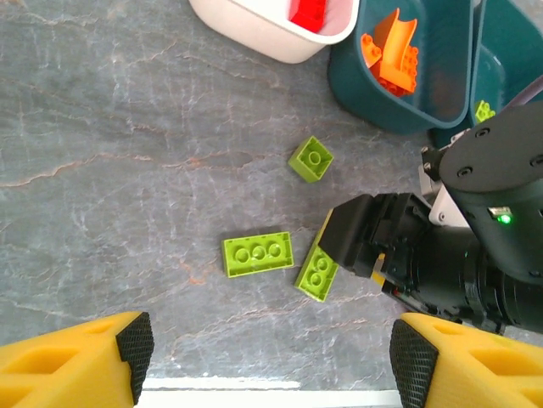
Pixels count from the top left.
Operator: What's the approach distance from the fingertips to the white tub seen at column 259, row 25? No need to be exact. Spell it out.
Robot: Twenty-six centimetres
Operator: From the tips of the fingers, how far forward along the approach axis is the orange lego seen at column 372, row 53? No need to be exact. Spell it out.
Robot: Thirty-three centimetres
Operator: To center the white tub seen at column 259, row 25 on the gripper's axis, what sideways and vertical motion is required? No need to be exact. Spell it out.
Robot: One centimetre to the left and nine centimetres up
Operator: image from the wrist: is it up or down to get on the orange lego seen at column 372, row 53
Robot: Up
